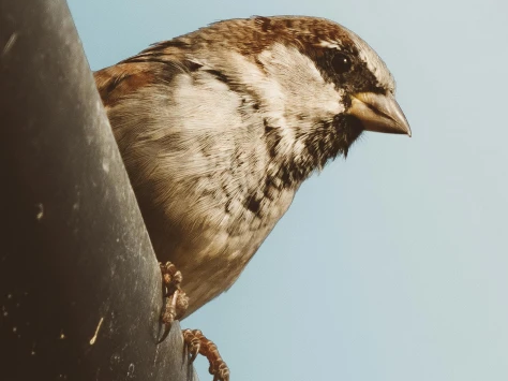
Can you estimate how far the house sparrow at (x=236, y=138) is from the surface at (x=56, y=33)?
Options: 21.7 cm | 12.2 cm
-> 12.2 cm
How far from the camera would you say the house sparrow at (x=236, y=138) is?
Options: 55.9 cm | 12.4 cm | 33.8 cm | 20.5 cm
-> 33.8 cm
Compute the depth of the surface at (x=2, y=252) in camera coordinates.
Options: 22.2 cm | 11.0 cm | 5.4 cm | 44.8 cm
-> 22.2 cm
